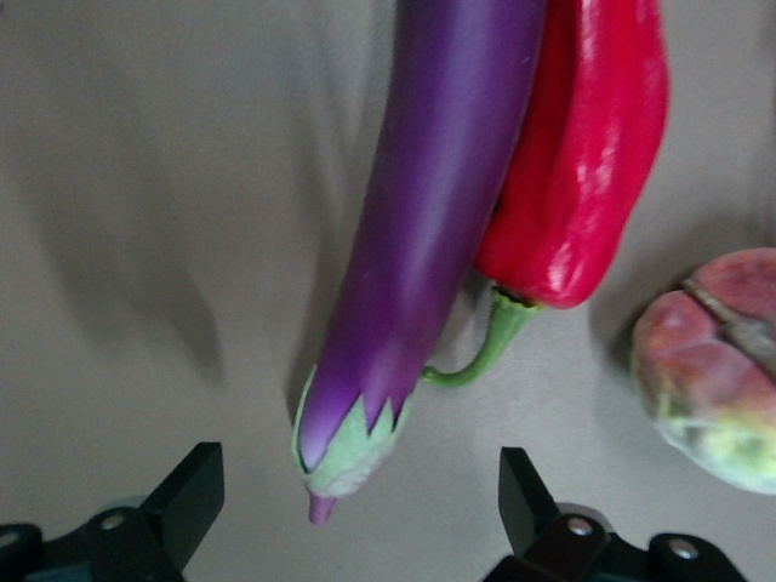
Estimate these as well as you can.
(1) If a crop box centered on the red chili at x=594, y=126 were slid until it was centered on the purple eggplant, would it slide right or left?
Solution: Left
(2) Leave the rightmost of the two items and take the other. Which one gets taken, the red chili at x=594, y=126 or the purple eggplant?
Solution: The purple eggplant
